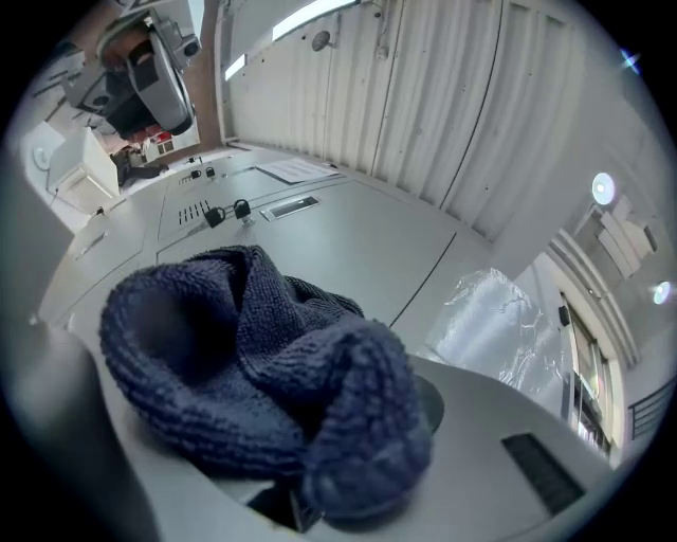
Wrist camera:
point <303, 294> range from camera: 7.5 cm
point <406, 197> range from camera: 122.3 cm
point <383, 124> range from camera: 110.5 cm
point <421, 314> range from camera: 14.4 cm
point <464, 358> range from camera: 18.3 cm
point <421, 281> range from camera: 17.4 cm
